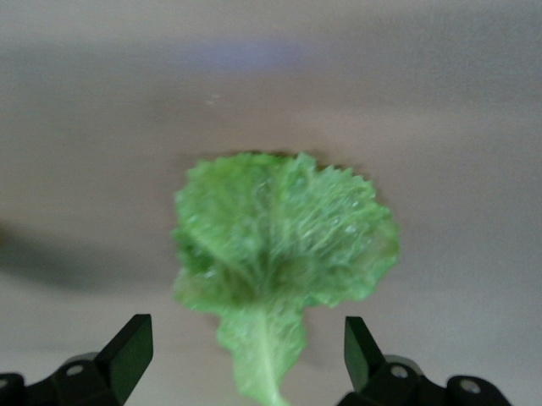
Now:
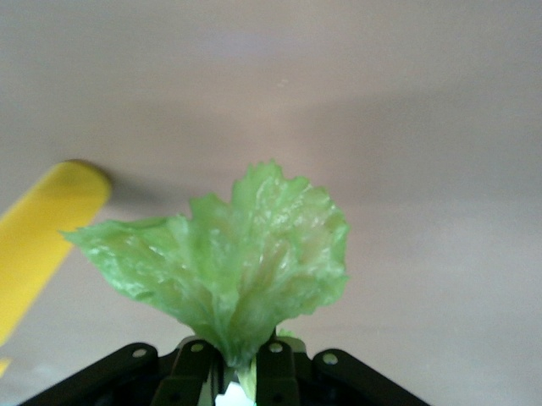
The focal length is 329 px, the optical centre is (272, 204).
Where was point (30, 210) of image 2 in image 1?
out of view
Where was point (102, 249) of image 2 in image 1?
moved
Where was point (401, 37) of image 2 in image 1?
[374, 33]
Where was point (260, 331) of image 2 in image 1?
moved
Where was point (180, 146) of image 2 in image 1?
[86, 183]
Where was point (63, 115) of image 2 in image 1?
out of view
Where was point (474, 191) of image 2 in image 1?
[482, 253]
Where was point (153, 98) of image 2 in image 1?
[43, 115]
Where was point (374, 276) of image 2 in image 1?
hidden
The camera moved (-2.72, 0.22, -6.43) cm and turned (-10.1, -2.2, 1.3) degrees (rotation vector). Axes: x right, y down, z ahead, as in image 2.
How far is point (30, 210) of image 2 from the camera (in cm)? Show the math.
Same point in image 1: out of view, so can't triangulate
Depth by eye ~ 22.0 cm
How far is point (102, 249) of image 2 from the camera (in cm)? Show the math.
Same point in image 1: it moved, so can't triangulate
Depth by eye ~ 12.4 cm
